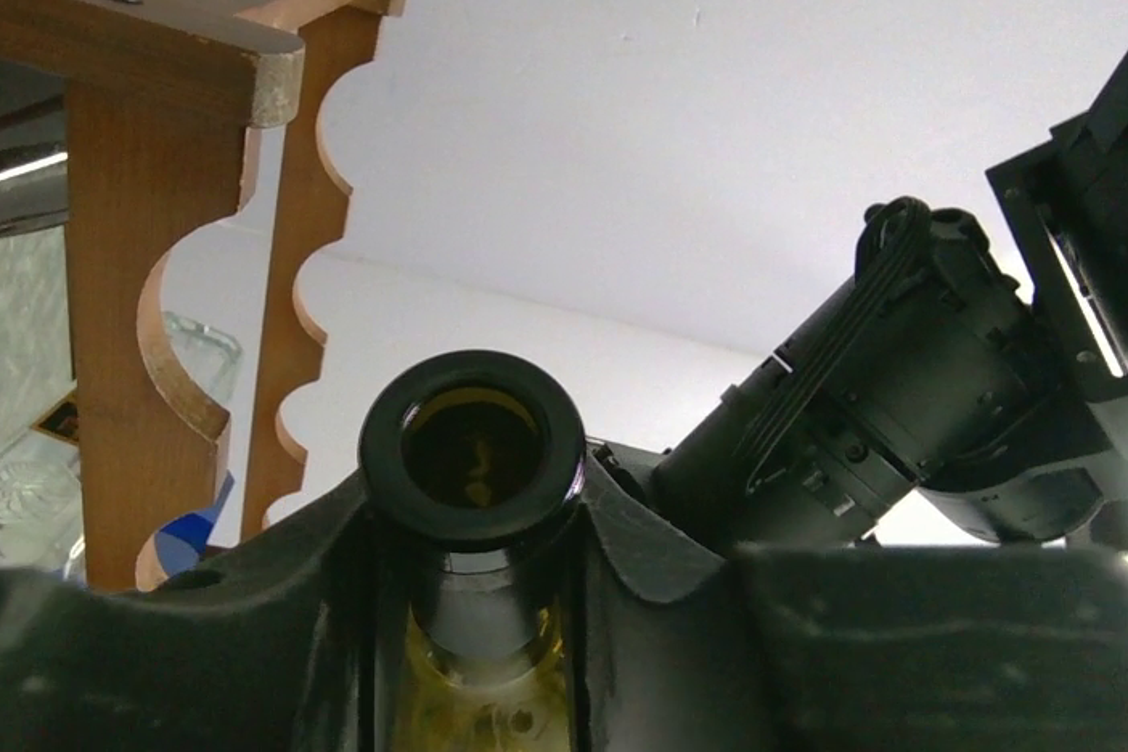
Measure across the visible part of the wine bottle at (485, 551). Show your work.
Actual size ≈ 2.7 cm
Opposite edges: (383, 551), (564, 551)
Apparent size = 564 − 383 = 181 px
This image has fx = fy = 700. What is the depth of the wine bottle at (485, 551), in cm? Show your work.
Distance from the camera = focal length × actual size ÷ apparent size = 700 × 2.7 ÷ 181 = 10.4 cm
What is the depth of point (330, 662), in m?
0.08
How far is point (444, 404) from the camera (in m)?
0.11
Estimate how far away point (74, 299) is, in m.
0.17
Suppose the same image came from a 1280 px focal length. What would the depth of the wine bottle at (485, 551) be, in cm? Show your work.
Distance from the camera = focal length × actual size ÷ apparent size = 1280 × 2.7 ÷ 181 = 19.1 cm
